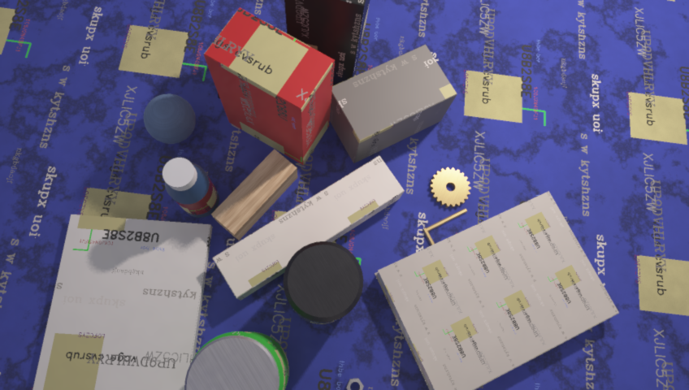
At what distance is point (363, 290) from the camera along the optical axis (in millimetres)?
565

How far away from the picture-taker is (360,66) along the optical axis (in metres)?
0.641

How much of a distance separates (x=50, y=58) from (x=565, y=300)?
0.672 m

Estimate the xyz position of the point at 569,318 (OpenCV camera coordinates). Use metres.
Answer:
(0.245, 0.135, 0.542)

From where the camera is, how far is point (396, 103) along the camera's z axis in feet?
1.797

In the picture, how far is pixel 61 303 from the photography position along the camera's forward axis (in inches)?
20.78

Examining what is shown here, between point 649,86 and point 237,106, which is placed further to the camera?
point 649,86

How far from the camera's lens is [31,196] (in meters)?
0.568

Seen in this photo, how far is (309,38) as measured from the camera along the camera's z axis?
52.1cm

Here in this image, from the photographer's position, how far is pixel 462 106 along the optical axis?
2.084 feet

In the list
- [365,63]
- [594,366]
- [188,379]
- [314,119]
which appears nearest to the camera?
[188,379]

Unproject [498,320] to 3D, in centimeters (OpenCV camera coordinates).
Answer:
(16.6, 13.5, 53.6)

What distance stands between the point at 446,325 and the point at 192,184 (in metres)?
0.301

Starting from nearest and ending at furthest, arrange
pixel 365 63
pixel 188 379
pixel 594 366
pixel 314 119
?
pixel 188 379 < pixel 314 119 < pixel 594 366 < pixel 365 63

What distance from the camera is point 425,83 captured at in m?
0.557

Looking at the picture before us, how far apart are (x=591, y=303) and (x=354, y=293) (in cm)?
28.1

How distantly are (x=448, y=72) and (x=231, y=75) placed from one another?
0.997 ft

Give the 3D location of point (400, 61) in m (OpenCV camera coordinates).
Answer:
(0.063, -0.151, 0.562)

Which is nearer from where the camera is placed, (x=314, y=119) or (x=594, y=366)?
(x=314, y=119)

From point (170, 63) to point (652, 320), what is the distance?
656 millimetres

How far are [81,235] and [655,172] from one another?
690mm

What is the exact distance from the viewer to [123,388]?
510mm

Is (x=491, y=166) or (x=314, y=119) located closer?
(x=314, y=119)
